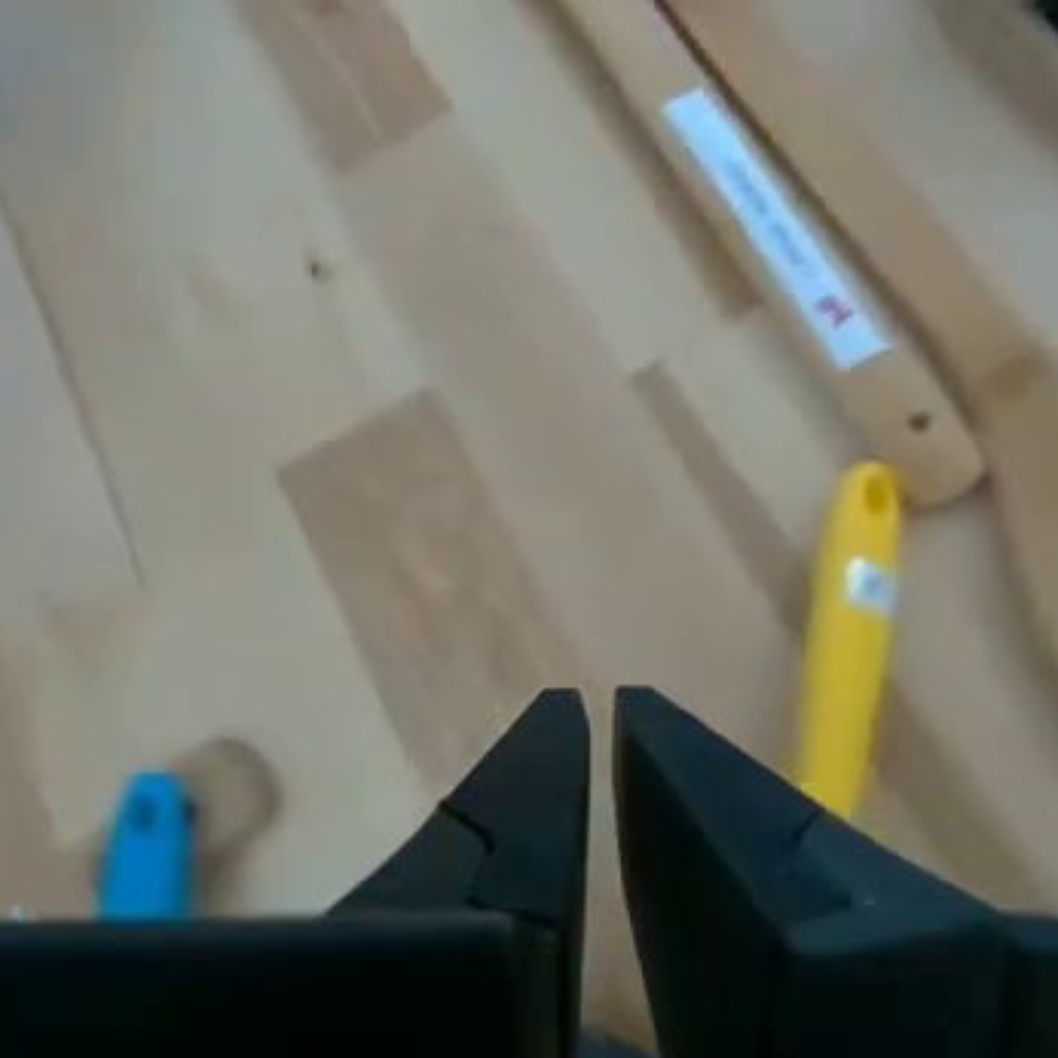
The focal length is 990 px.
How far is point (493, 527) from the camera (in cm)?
24.2
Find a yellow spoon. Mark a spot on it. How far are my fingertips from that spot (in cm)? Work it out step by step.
Where the fingertips would meet: pixel (606, 733), depth ≈ 11.0 cm
Yellow spoon: pixel (857, 570), depth ≈ 21.1 cm
Forward = object depth − fingertip depth = 21.1 − 11.0 = 10.1 cm
Right of the fingertips ≈ 6.3 cm
Down from the fingertips ≈ -1.7 cm
Total distance = √(forward² + right² + down²) = √(10.1² + 6.3² + (-1.7)²) = 12.0 cm
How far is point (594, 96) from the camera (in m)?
0.27
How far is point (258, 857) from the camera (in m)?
0.23
